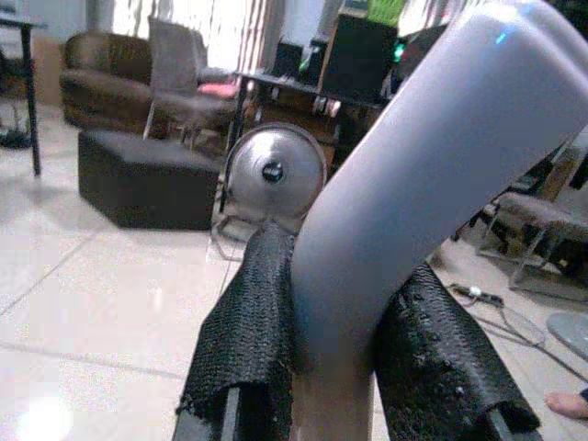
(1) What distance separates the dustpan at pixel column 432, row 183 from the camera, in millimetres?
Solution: 59
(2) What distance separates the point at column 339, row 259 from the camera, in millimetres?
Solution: 64
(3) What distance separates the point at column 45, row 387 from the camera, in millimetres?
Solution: 768
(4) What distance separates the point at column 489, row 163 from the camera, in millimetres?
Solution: 59
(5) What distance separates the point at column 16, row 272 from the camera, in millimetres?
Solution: 1027
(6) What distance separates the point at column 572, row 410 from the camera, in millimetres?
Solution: 1034
